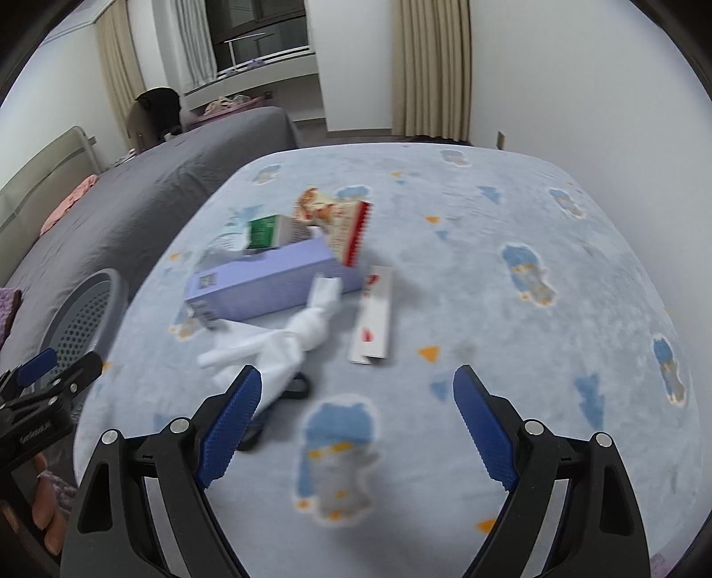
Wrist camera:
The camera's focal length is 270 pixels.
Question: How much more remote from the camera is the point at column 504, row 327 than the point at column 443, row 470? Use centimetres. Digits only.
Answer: 6.0

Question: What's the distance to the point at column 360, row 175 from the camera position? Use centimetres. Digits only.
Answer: 39.3

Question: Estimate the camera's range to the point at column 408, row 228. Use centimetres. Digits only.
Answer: 29.4

